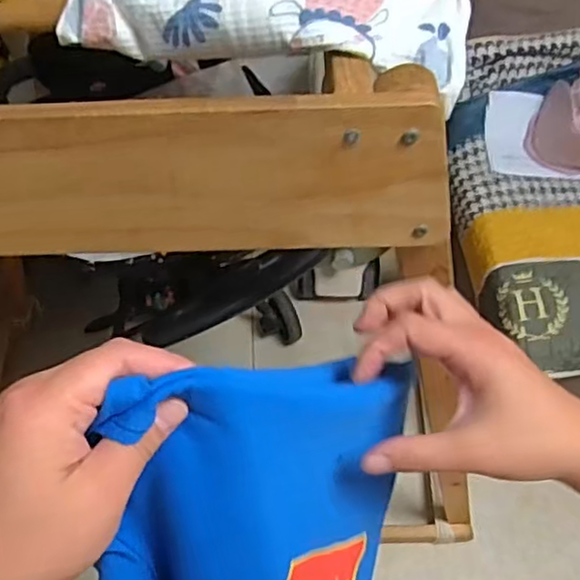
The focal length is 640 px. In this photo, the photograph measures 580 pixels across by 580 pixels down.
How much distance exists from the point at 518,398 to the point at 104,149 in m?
0.339

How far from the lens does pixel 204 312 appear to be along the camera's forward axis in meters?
0.759

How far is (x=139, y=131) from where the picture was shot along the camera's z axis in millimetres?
473

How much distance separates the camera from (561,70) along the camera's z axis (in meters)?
1.572

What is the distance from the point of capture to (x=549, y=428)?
12.35 inches

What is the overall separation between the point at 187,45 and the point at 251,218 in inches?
5.37

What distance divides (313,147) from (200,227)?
12.2 centimetres

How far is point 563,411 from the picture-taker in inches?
12.46

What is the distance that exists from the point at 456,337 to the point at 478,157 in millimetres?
1253

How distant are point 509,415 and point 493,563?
1241 millimetres

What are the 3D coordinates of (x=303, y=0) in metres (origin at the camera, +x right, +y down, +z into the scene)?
(0.008, -0.196, 0.497)

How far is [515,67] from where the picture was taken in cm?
155.4

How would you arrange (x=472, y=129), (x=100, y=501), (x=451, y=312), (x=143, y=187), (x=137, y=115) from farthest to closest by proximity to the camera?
(x=472, y=129), (x=143, y=187), (x=137, y=115), (x=451, y=312), (x=100, y=501)

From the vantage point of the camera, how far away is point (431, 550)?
1.390 meters

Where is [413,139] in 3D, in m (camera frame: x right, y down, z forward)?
(0.086, -0.100, 0.483)

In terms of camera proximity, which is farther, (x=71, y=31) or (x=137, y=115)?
(x=71, y=31)

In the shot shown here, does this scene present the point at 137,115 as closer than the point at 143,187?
Yes

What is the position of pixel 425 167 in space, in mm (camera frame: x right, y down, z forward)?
(99, -84, 503)

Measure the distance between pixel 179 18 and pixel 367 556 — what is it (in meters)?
0.412

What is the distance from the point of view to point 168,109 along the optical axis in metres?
0.466

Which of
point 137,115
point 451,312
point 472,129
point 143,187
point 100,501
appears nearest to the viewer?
point 100,501

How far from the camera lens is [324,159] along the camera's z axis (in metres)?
0.502

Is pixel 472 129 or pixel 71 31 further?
pixel 472 129
